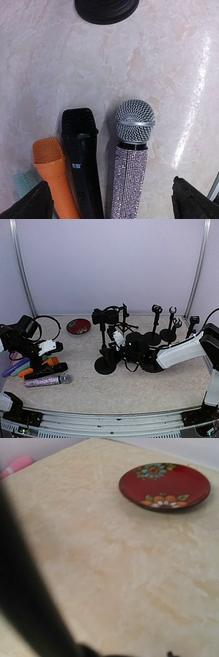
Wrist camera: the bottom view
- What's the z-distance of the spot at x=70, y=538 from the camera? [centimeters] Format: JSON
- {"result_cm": 34.4}
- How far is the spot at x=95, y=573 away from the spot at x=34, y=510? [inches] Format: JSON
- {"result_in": 7.7}
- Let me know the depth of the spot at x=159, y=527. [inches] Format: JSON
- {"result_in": 13.4}
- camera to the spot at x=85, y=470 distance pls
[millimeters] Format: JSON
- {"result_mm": 505}
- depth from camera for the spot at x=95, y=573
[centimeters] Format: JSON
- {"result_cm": 29.2}
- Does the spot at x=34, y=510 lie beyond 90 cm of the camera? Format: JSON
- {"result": false}
